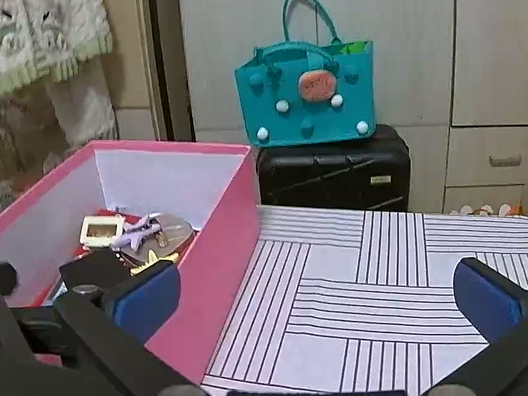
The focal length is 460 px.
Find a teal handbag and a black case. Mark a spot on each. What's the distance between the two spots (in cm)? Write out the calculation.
Teal handbag: at (302, 93), depth ≈ 100.1 cm
Black case: at (357, 175), depth ≈ 105.7 cm
Difference in the image plane ≈ 22.3 cm
Depth difference = 105.7 - 100.1 = 5.6 cm
Total distance = √(difference in the image plane² + depth difference²) = √(22.3² + 5.6²) = 23.0 cm
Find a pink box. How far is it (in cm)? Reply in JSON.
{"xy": [206, 183], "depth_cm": 50.2}
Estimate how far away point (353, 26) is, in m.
1.14
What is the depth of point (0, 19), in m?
0.86
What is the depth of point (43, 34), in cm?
101.4
